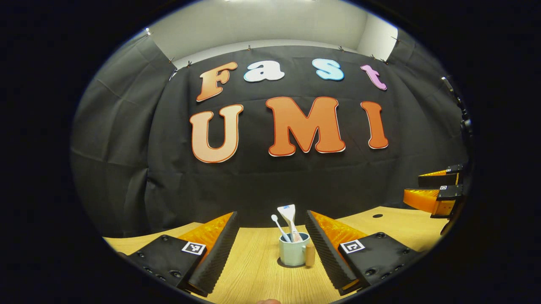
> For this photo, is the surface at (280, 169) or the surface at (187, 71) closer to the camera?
Closer: the surface at (280, 169)
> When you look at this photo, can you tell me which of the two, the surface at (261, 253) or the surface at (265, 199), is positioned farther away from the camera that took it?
It's the surface at (265, 199).
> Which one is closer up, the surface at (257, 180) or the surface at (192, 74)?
The surface at (257, 180) sits closer.
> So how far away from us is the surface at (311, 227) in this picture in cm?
Close to 11.2 cm.
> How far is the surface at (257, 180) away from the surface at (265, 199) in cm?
roughly 10.9 cm
